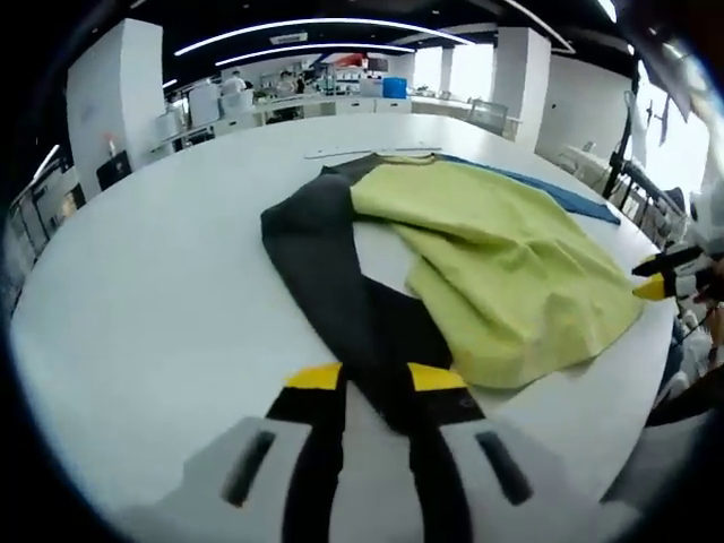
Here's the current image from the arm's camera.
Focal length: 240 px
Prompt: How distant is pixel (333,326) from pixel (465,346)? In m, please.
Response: 0.083 meters

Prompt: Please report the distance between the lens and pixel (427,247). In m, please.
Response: Its depth is about 0.198 meters.

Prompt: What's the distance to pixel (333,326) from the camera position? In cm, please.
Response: I'd estimate 14.7 centimeters.

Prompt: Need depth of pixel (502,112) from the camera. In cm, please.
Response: I'd estimate 203.2 centimeters.

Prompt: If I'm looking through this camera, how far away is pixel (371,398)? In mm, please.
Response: Approximately 114 millimeters.

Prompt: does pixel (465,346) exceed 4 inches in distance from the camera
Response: yes

